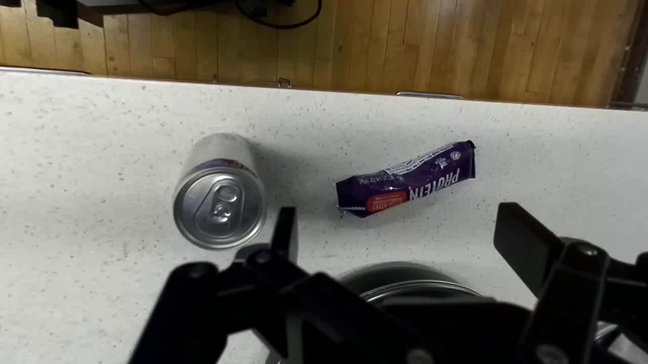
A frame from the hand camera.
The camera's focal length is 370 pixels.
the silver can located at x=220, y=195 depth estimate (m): 0.22
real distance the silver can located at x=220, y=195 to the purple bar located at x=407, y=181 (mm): 185
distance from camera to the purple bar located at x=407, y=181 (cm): 34
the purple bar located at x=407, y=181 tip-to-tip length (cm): 14
